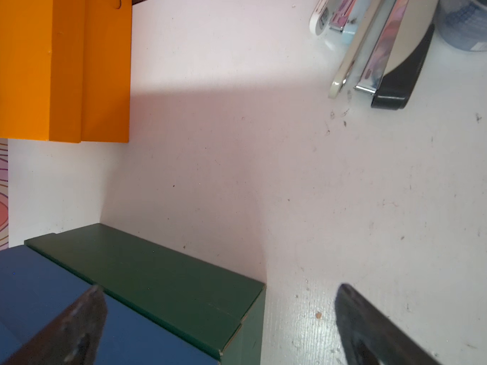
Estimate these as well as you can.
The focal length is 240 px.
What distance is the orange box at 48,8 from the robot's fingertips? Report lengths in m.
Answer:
0.385 meters.
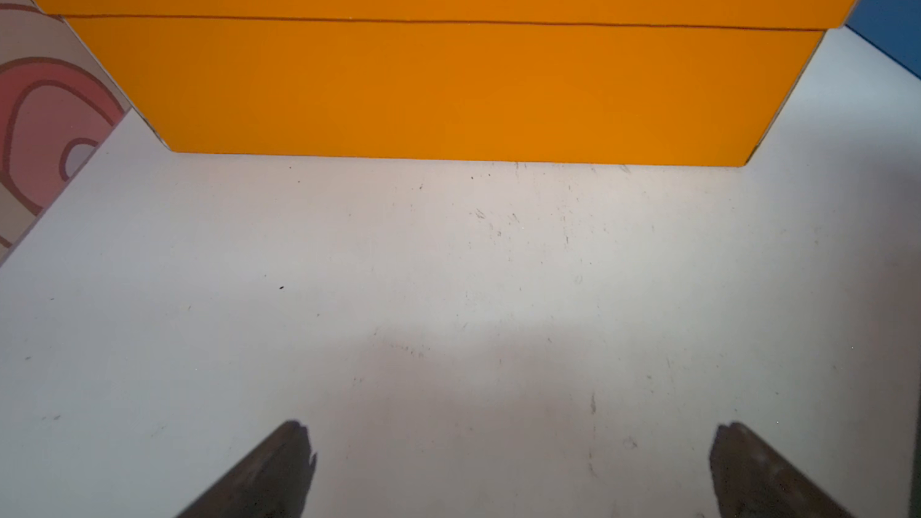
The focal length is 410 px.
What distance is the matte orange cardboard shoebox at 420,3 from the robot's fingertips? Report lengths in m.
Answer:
0.153 meters.
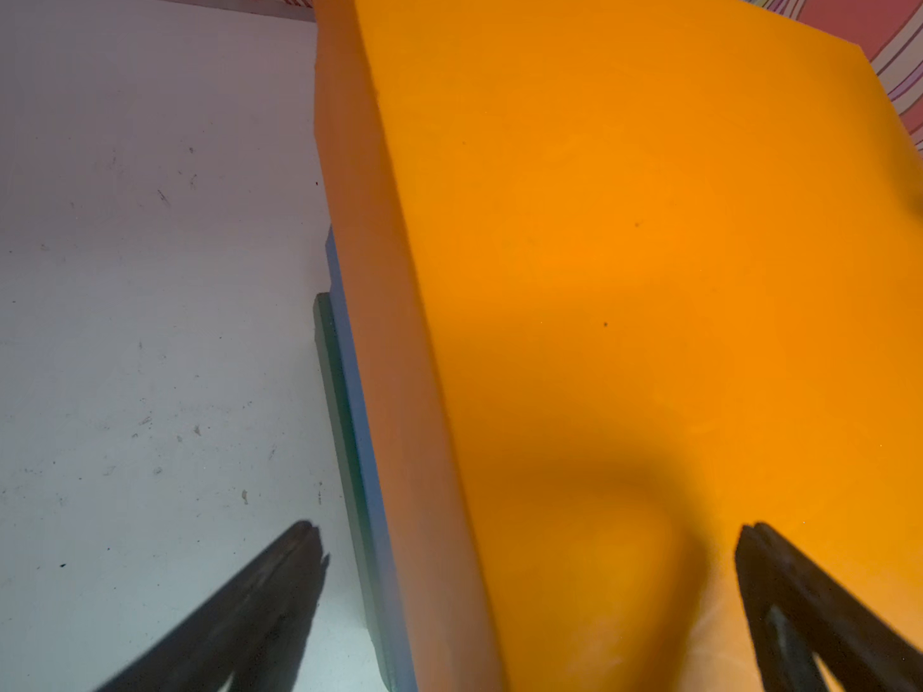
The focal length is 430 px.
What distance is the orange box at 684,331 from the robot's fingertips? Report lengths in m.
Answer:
0.067 meters.
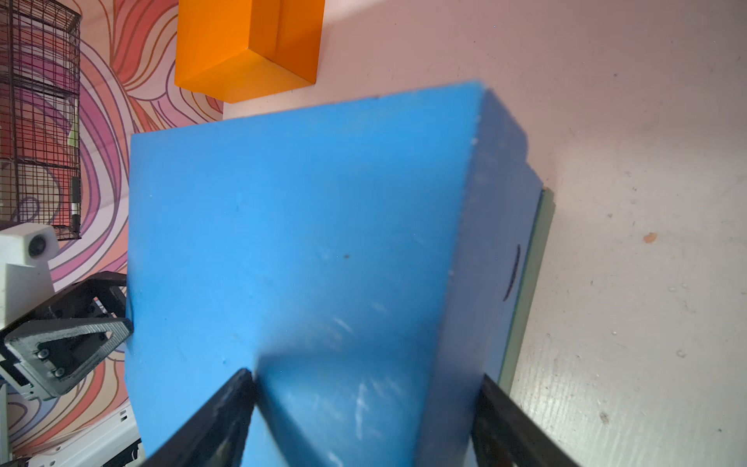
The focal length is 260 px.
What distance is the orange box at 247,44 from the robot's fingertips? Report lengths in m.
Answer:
0.417 meters.
